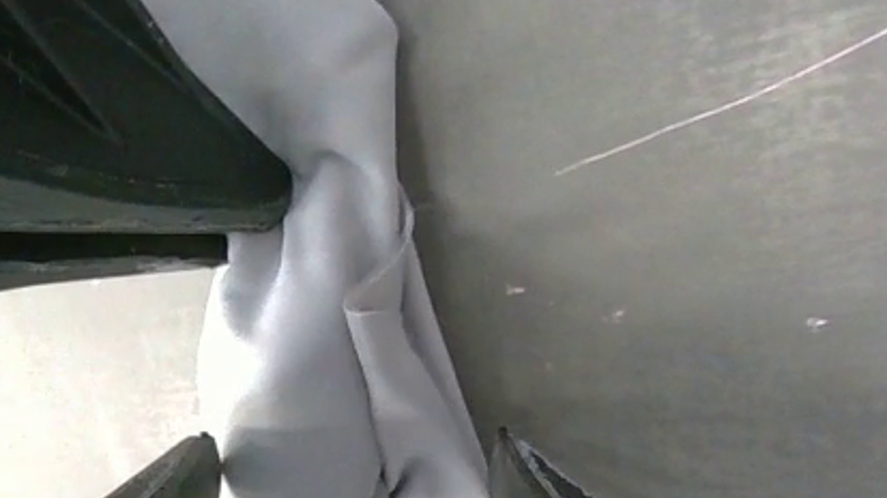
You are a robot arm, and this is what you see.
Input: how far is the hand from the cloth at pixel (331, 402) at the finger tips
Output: 1 centimetre
